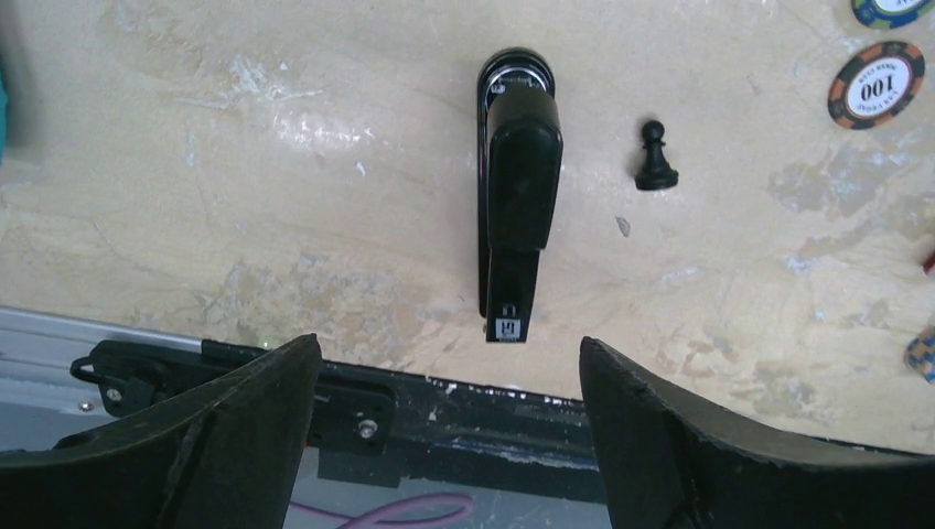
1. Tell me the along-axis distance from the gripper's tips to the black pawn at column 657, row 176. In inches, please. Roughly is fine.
4 in.
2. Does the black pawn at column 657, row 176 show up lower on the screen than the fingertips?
No.
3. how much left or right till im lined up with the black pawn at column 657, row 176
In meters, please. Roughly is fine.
0.10 m to the right.
